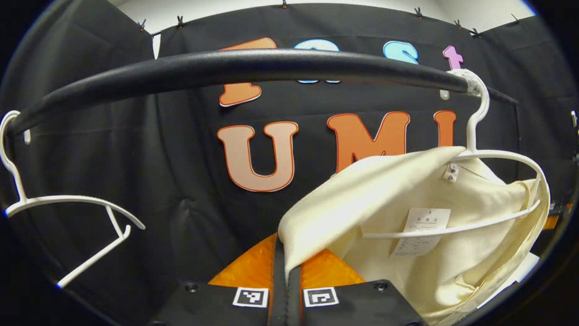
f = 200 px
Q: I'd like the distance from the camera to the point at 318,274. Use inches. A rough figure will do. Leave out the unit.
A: 4
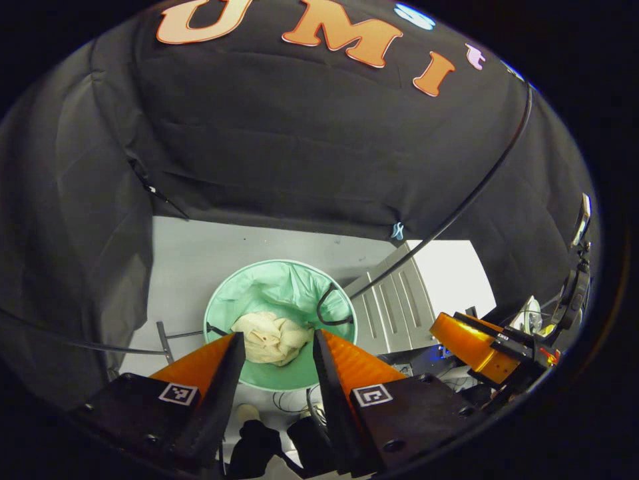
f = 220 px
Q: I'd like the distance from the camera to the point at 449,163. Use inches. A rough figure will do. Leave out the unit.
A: 32
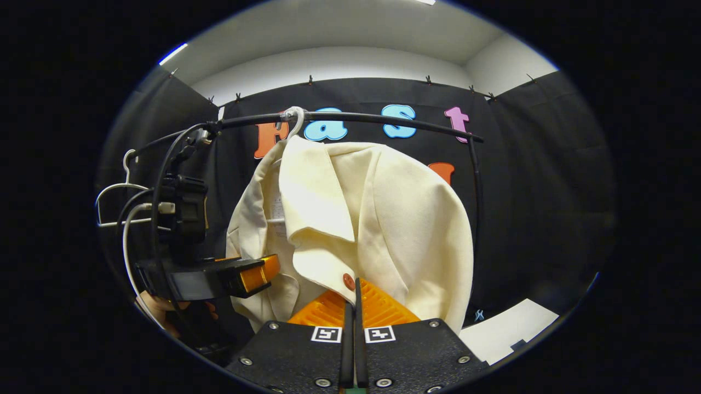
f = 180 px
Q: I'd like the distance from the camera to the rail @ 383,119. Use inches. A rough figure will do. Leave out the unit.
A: 11
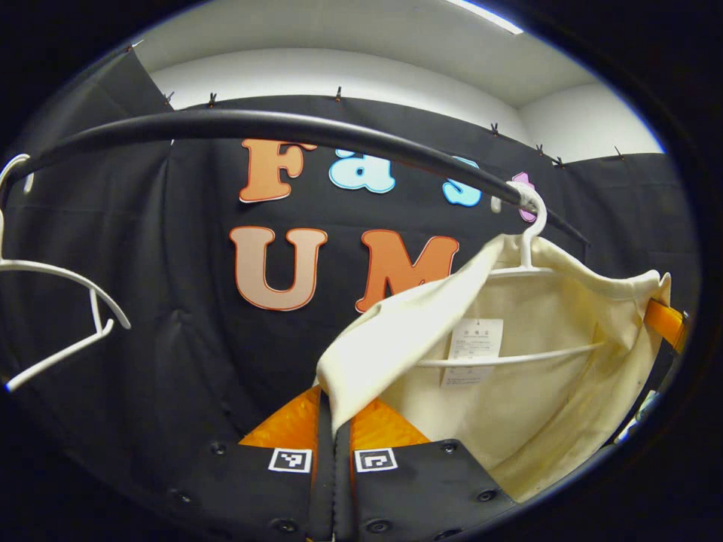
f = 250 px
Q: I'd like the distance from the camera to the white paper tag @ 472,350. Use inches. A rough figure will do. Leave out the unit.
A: 8
